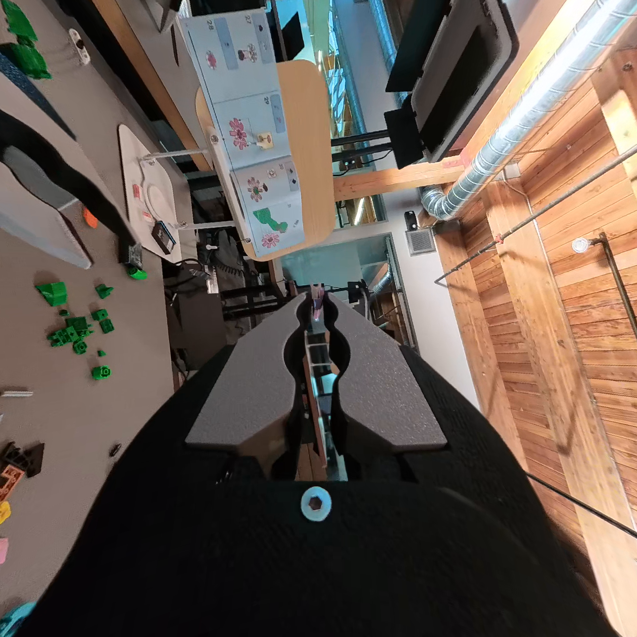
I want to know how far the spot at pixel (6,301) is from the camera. 0.8 feet
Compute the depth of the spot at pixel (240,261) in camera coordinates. 13.4 feet
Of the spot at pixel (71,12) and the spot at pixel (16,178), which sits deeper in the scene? the spot at pixel (71,12)
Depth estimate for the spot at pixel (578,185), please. 5.9 feet
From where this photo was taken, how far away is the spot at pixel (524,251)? 9.1 feet
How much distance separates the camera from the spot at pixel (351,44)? 15.1 feet
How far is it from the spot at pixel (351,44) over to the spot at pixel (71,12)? 19.8 feet
